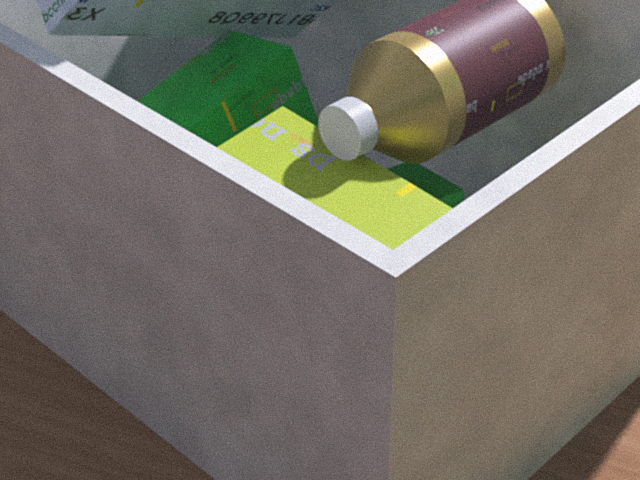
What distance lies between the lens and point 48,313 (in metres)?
0.763

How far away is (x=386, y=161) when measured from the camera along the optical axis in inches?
36.76

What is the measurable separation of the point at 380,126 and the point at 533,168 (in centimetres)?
11.7

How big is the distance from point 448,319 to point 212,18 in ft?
1.063

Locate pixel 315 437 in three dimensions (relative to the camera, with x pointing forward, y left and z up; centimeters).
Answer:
(60.3, 0.2, -9.3)

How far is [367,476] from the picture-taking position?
1.920 ft

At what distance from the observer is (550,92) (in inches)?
31.05

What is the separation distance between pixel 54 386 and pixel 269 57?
0.237 meters

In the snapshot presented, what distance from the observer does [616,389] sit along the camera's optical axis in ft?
2.444

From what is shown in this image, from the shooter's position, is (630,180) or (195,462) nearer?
(630,180)

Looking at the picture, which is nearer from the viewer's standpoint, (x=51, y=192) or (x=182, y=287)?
(x=182, y=287)

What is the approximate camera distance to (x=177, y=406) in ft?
2.281

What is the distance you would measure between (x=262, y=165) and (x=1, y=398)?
0.753 ft

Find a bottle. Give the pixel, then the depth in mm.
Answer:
(445,79), 651 mm

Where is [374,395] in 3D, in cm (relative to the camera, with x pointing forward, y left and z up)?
(54.9, -2.3, -6.7)

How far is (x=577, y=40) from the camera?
755 mm

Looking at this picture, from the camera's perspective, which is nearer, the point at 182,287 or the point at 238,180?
the point at 238,180

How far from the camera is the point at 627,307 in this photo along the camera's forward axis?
699 mm
